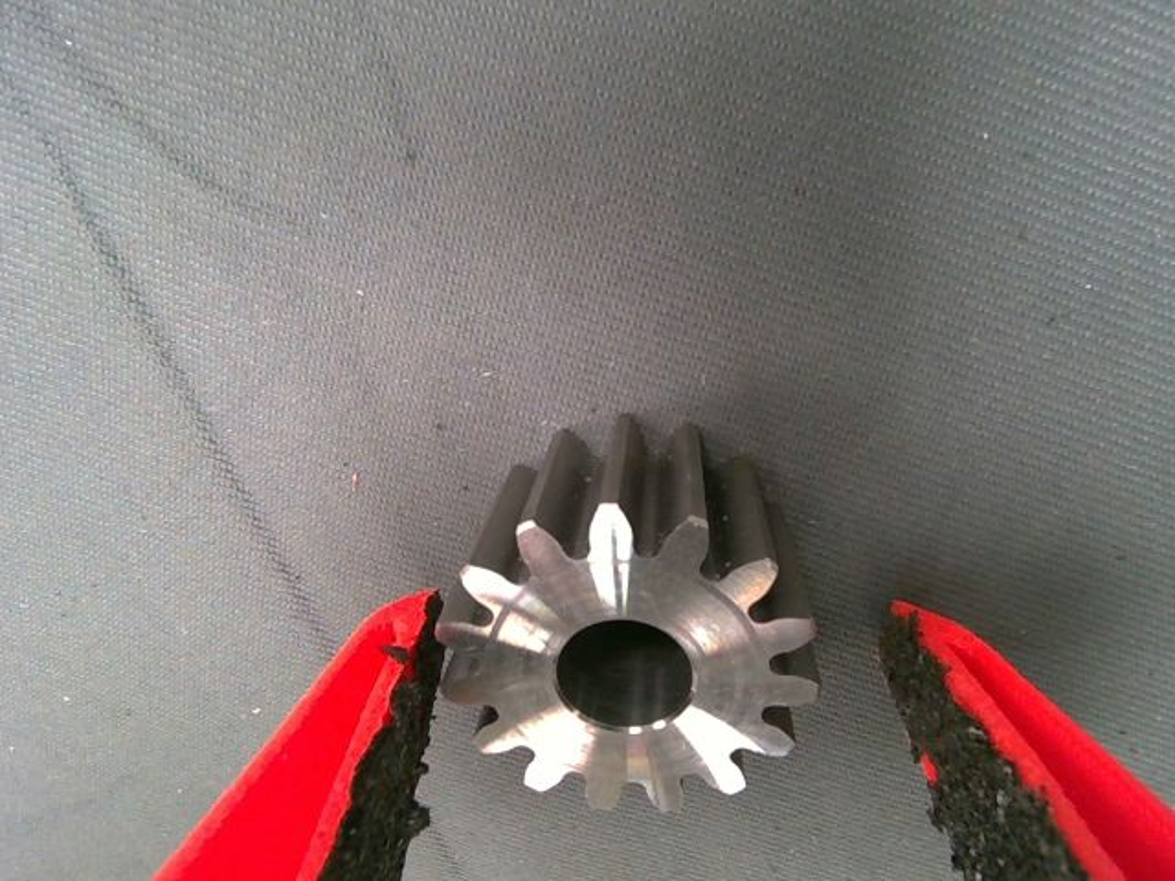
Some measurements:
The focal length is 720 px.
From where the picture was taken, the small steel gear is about 7.6 cm away.
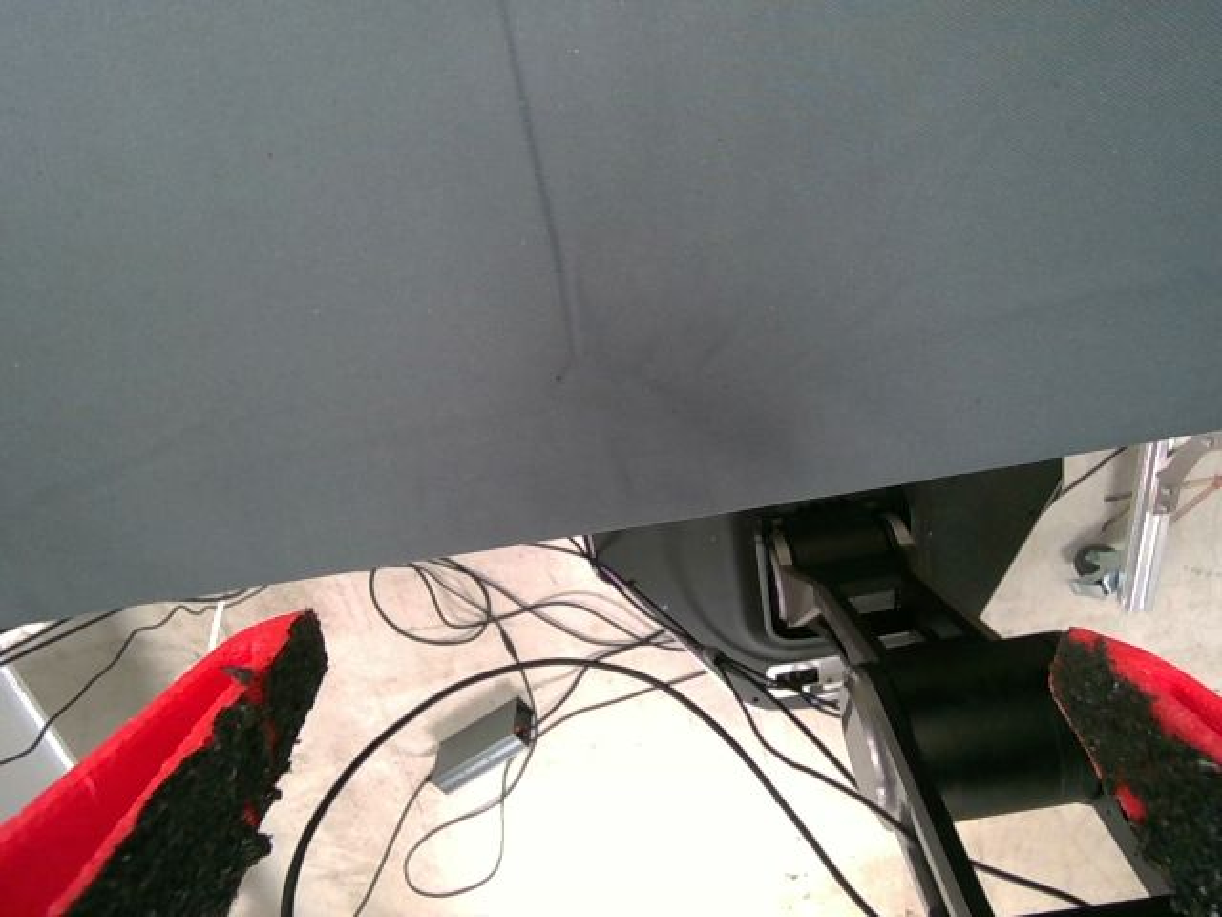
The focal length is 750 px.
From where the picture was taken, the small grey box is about 164.5 cm away.
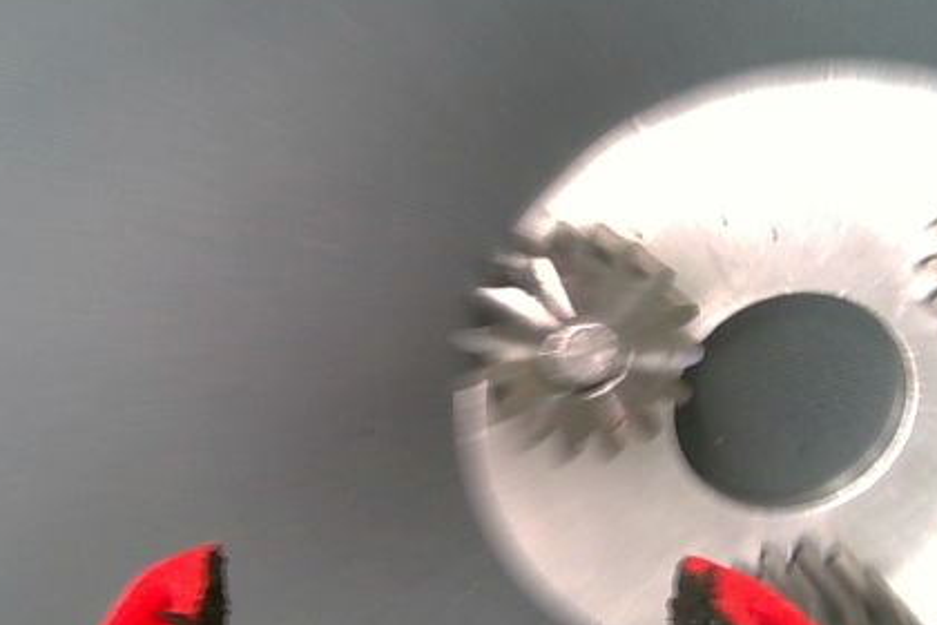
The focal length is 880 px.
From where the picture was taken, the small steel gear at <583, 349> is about 19.2 cm away.
